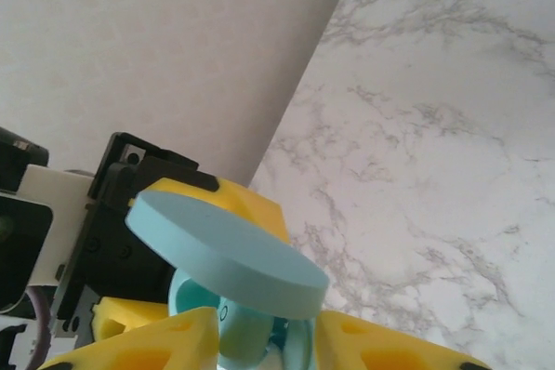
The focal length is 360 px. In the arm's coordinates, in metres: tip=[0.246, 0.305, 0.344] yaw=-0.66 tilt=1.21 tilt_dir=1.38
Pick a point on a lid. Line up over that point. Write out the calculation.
Lid: pixel (223, 252)
Spot straight below the gripper: (270, 320)
Gap right in the picture ≈ 0.015 m (measured in the arm's xy plane; from this camera angle, the point appears left of the landing spot)
Gap up in the picture ≈ 0.009 m
Picture right, in the arm's axes = (cos(yaw), sin(yaw)) = (cos(-0.66), sin(-0.66)) = (0.790, -0.613)
Picture up, in the arm's axes = (-sin(yaw), cos(yaw)) = (0.613, 0.790)
Move = gap right × picture right + gap up × picture up = 0.015 × (0.790, -0.613) + 0.009 × (0.613, 0.790) = (0.017, -0.002) m
Goal = tip + move = (0.246, 0.305) + (0.017, -0.002) = (0.263, 0.303) m
Length of the move = √(0.017² + (-0.002)²) = 0.017 m
Lined up before the move (within 0.02 m)? 0.017 < 0.02, so yes
